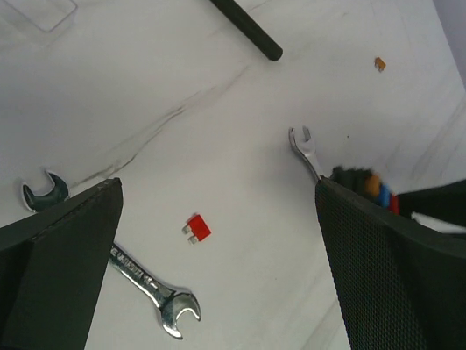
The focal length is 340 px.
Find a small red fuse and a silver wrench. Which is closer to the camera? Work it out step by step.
Small red fuse: at (195, 226), depth ≈ 28.0 cm
Silver wrench: at (172, 302), depth ≈ 24.8 cm
Compare the depths: 24.8 < 28.0
Closer to the camera: silver wrench
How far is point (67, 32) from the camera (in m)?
0.269
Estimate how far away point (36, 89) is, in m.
0.245
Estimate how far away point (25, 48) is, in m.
0.248
